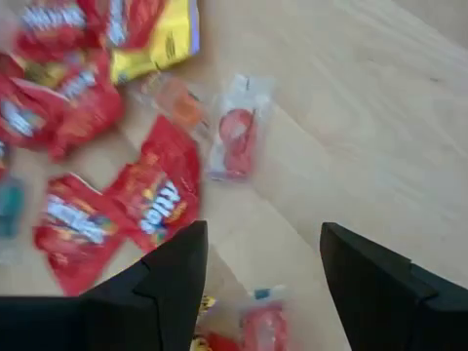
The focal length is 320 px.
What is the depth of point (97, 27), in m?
0.260
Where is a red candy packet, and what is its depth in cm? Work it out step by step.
Pixel: (153, 190)
Opposite edges: (129, 234), (194, 143)
Size in pixels = √((194 − 129)² + (234 − 143)²) = 112 px
True size ≈ 7.5 cm
Depth = focal length × true size ÷ size in pixels = 320 × 7.5 ÷ 112 = 21.4 cm
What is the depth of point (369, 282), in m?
0.075
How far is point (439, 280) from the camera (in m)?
0.066
